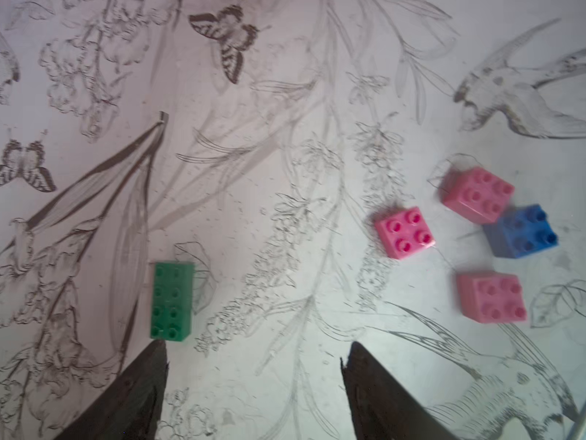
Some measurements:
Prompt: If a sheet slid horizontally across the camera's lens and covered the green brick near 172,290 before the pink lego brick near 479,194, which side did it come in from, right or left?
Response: Left.

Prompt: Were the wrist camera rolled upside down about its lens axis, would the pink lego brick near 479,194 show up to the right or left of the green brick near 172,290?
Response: Left.

